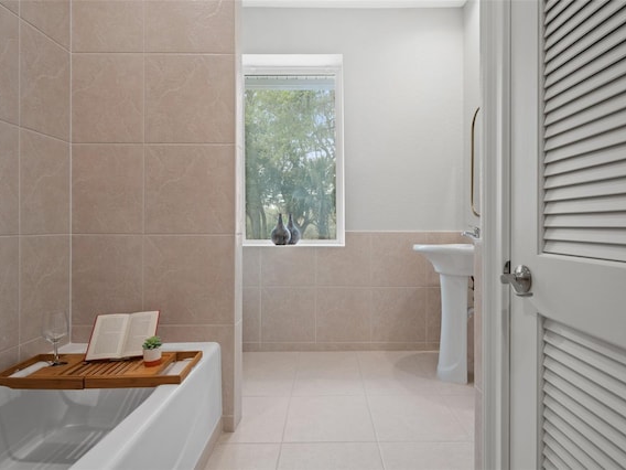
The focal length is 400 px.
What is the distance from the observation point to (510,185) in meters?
1.08

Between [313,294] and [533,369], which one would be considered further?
[313,294]

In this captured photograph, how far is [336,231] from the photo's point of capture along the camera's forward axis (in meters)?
3.39

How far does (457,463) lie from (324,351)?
162cm

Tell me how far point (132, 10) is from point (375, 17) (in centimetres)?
197

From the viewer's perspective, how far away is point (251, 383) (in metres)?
2.56

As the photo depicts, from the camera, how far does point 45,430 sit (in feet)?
4.89

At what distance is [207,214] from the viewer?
1.94m

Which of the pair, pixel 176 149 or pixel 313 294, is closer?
pixel 176 149

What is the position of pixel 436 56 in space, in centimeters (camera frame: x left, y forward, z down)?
(-99, 318, -142)

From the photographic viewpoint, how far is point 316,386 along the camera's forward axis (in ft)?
8.17

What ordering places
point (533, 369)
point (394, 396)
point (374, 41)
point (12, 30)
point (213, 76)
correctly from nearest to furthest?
point (533, 369), point (12, 30), point (213, 76), point (394, 396), point (374, 41)

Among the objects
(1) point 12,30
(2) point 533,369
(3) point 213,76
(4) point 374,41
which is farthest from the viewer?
(4) point 374,41

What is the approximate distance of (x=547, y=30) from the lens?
0.90 m

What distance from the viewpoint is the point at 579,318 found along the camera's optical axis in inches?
31.2

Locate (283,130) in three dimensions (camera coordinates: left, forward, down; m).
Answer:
(0.25, 3.46, -0.89)

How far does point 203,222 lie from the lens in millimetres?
1938

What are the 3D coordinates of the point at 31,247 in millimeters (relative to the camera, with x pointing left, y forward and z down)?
(1137, 1676, 51)

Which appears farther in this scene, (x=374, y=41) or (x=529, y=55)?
(x=374, y=41)

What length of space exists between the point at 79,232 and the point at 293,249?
63.0 inches

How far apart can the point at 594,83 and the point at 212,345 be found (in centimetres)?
171

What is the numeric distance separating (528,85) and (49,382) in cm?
176

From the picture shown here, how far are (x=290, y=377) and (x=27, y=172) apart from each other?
6.03 feet
